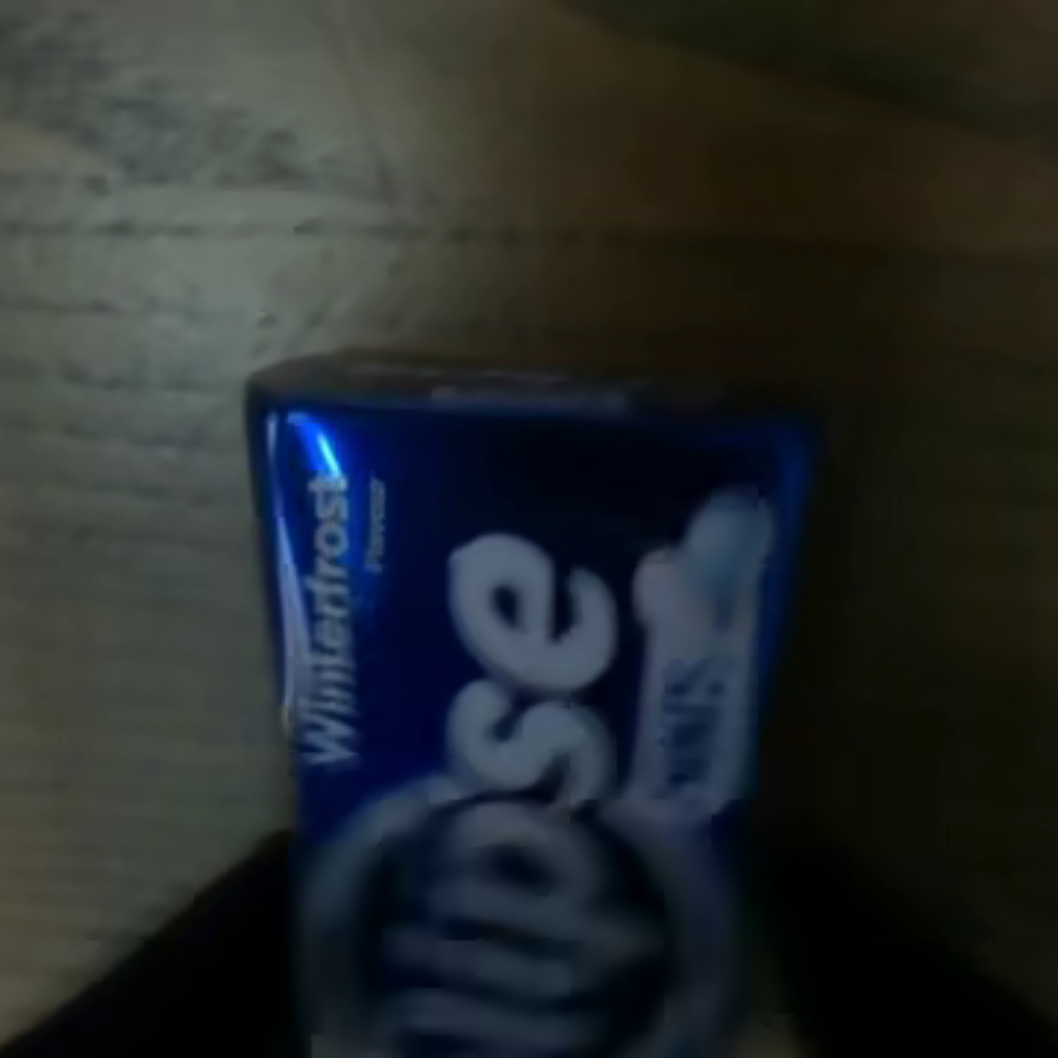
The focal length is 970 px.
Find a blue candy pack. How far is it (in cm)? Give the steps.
Pixel: (533, 518)
Edge pixels: (283, 706), (759, 706)
Apparent size = 759 - 283 = 476 px
Real size ≈ 3.2 cm
Depth = focal length × real size / apparent size = 970 × 3.2 / 476 = 6.5 cm
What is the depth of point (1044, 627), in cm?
8.6
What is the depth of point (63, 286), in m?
0.08
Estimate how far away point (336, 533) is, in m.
0.06
